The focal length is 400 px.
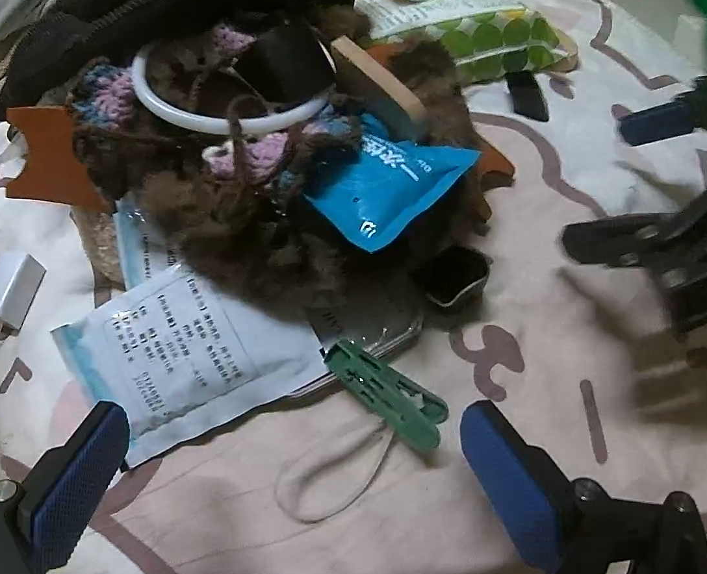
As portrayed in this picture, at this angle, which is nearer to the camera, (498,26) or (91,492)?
(91,492)

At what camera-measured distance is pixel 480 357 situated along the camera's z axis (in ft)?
0.525

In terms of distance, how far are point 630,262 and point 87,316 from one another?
0.217m

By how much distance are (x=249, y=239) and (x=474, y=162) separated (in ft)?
0.279

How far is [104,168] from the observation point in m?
0.119

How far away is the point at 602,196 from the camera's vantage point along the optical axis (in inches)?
7.78

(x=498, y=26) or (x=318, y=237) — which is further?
(x=498, y=26)

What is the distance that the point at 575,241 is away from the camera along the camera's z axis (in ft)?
0.483

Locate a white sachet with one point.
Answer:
(192, 353)

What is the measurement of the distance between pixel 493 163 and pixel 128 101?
0.574 ft

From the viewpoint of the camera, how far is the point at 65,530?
0.058 meters

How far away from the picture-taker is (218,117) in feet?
0.436

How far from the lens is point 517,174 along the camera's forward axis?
20.9 cm

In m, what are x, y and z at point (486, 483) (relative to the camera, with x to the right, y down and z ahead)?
(0.038, 0.052, 0.095)

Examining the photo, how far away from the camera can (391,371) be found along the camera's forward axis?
0.148m

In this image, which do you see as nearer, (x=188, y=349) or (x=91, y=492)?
(x=91, y=492)

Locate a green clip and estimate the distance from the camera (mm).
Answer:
[383, 395], 135 mm

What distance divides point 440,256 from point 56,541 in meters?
0.155

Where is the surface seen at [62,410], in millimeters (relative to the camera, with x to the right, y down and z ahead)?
(-142, 62, 153)
